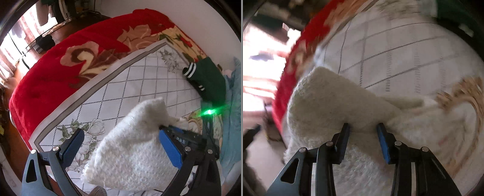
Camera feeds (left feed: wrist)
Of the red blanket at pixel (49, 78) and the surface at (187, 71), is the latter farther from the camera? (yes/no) yes
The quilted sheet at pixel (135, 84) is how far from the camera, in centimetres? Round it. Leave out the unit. 31
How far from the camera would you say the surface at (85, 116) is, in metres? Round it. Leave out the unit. 0.25
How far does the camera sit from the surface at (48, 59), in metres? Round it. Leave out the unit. 0.25
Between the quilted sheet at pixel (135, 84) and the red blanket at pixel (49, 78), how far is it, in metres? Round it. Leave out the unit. 0.31
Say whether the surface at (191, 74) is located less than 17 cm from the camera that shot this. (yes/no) no
